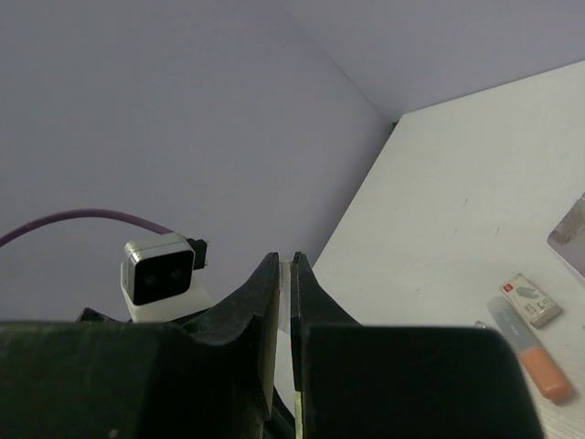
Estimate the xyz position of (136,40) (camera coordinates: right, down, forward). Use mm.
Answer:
(-292, -314, 633)

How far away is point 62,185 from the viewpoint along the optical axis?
23.18 inches

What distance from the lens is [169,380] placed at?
3.4 cm

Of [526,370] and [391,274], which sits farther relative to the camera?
[391,274]

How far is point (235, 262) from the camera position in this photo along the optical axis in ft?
2.42

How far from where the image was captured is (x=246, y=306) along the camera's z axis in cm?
8.9

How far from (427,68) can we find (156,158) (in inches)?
21.58

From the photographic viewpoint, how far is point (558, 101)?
524mm

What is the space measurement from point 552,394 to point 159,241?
35.8cm

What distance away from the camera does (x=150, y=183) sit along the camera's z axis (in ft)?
2.15

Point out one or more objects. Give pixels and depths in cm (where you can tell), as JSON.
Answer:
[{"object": "eraser", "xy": [531, 300], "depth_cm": 37.6}, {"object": "small clear cap", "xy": [284, 275]}, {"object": "orange highlighter", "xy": [538, 371], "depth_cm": 33.2}]

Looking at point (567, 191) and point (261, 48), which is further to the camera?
point (261, 48)

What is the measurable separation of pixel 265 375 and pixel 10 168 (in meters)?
0.67

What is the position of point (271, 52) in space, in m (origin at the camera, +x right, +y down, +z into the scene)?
(-0.063, -0.351, 0.764)

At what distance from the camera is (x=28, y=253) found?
1.873ft

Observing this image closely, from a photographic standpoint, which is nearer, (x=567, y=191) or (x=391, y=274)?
(x=567, y=191)

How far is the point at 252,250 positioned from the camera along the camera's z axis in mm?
756

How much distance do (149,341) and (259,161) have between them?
0.74 m
